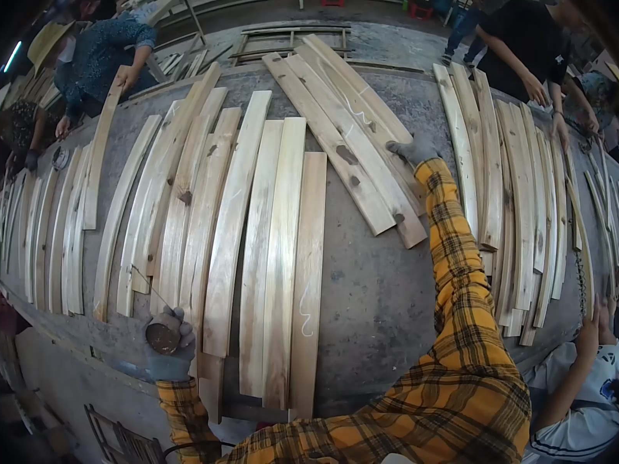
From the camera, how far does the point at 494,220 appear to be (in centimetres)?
40.5

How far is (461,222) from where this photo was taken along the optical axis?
0.34 metres

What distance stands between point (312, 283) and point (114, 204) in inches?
21.55

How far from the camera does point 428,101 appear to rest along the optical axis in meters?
0.53

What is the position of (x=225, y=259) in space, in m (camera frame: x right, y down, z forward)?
(-0.156, 0.050, 0.423)

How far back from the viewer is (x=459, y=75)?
50.5 centimetres

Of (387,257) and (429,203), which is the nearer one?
(429,203)

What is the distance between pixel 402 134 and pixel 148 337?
637mm

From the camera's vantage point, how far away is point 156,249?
45.2 cm

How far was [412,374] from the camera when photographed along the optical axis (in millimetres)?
287

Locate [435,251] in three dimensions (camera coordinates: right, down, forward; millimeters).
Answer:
(215, 33, 364)

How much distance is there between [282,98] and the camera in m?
0.55

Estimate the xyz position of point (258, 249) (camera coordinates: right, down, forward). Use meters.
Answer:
(-0.098, 0.033, 0.447)

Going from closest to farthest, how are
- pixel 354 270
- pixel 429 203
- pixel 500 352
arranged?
pixel 500 352, pixel 429 203, pixel 354 270

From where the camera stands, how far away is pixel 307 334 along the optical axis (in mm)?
408

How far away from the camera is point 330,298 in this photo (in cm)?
44.6

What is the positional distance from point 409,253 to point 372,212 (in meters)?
0.12

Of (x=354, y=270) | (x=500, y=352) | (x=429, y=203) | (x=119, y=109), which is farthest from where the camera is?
(x=119, y=109)

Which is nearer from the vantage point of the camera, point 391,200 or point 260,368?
point 260,368

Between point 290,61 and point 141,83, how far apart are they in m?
0.72

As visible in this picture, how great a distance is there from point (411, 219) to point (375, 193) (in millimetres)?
92

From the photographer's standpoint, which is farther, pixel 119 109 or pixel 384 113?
pixel 119 109

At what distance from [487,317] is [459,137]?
0.47 m
